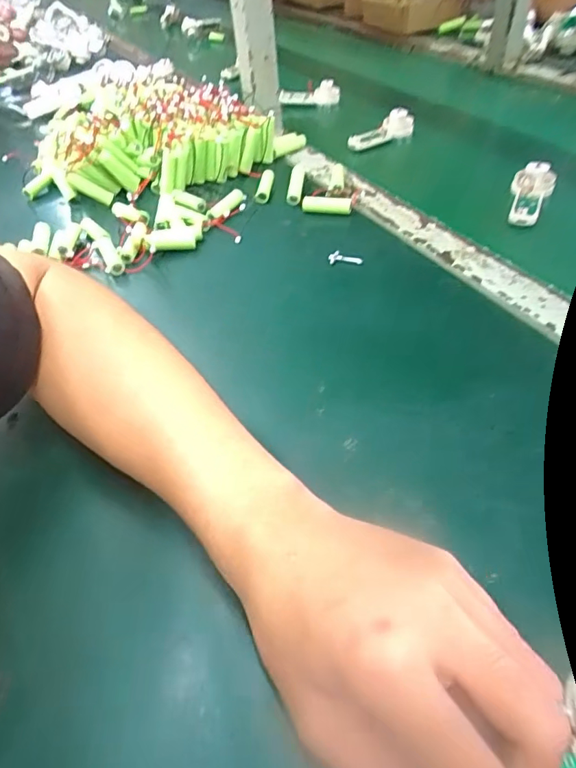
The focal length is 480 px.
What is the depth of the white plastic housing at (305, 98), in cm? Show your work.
Edges: (279, 93), (340, 93)
Physical span ≈ 9.6 cm
Apparent span = 340 - 279 = 61 px
Distance = focal length * physical span / apparent span = 480 * 9.6 / 61 = 75.5 cm
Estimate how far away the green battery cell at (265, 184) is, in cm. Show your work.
Edges: (270, 169), (259, 204)
Physical span ≈ 4.1 cm
Apparent span = sqrt((270 - 259)^2 + (204 - 169)^2) = 37 px
Distance = focal length * physical span / apparent span = 480 * 4.1 / 37 = 53.2 cm
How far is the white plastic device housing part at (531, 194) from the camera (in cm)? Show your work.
Edges: (542, 161), (515, 226)
Physical span ≈ 7.1 cm
Apparent span = sqrt((542 - 515)^2 + (226 - 161)^2) = 70 px
Distance = focal length * physical span / apparent span = 480 * 7.1 / 70 = 48.7 cm
